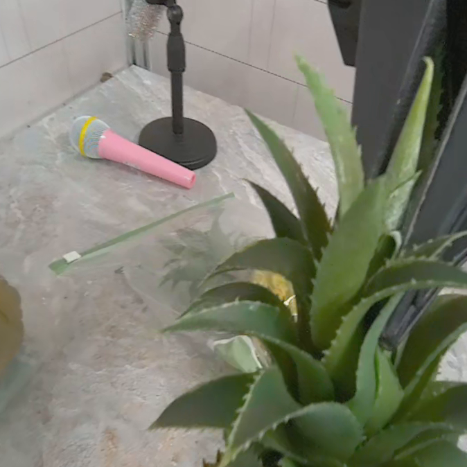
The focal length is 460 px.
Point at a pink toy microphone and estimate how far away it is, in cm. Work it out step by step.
Position in the image: (97, 141)
Edges: (72, 126), (175, 184)
Size in the image = √((175 − 72)² + (184 − 126)²) = 118 px
True size ≈ 14.9 cm
Depth = focal length × true size ÷ size in the image = 460 × 14.9 ÷ 118 = 58.1 cm
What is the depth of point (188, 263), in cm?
54.0
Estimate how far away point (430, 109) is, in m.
0.123
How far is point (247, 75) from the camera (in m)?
0.793
